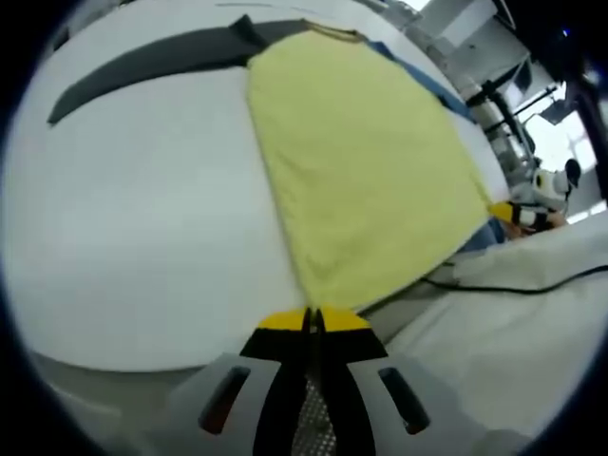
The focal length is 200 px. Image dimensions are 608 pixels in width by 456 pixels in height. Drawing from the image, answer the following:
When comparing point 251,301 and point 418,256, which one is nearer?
point 251,301

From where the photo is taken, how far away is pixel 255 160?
0.443 ft

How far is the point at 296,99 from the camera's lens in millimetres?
161

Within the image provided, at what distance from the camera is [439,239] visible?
18.3cm

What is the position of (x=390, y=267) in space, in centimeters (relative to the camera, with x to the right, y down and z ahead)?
(6.4, 3.6, 15.2)

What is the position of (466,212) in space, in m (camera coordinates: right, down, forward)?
(0.219, -0.015, 0.224)

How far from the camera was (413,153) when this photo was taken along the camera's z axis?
20.3 centimetres

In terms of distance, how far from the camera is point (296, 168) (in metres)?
0.144

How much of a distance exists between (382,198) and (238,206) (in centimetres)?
11.5

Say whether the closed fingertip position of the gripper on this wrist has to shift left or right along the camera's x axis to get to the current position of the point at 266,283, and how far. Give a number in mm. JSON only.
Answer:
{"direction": "left", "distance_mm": 25}

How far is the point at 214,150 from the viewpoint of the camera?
0.413 feet

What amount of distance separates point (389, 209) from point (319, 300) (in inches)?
3.80

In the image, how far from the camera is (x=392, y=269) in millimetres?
152

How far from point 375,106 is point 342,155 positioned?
0.328 feet

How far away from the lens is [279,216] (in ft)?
0.430

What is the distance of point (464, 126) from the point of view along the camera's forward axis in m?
0.340

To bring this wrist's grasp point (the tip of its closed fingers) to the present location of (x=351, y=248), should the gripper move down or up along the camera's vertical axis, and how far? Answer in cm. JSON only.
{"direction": "up", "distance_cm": 3.2}

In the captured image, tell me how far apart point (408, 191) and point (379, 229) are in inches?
2.42

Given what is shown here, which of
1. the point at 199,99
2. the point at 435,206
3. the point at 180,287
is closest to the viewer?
the point at 180,287

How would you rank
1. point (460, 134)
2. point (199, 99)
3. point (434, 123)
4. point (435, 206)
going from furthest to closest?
point (460, 134) > point (434, 123) > point (435, 206) > point (199, 99)

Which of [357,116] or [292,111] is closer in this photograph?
[292,111]

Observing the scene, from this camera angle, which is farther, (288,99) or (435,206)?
(435,206)

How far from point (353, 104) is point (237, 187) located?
0.502ft

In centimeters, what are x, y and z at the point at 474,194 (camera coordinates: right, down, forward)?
(26.7, -4.7, 25.1)

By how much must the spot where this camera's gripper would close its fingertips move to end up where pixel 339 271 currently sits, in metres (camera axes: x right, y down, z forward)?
(0.021, -0.017, 0.012)

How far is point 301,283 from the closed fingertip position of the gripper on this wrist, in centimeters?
1.3

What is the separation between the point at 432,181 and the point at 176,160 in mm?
254
